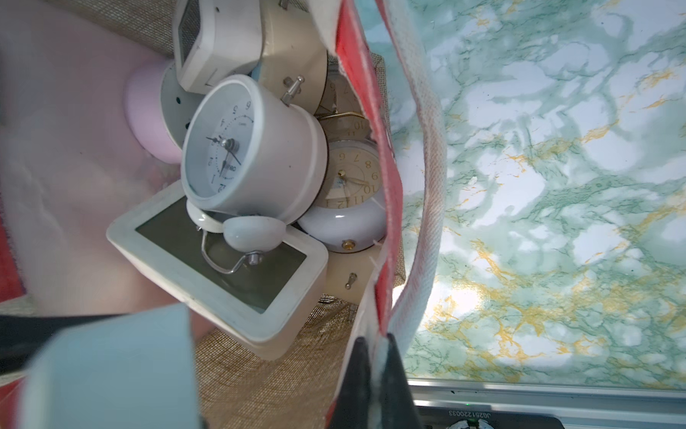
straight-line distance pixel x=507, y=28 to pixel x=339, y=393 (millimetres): 345
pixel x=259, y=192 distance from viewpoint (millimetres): 150
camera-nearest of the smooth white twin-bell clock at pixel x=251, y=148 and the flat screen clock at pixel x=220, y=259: smooth white twin-bell clock
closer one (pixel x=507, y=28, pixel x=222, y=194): pixel x=222, y=194
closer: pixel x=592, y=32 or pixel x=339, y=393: pixel x=339, y=393
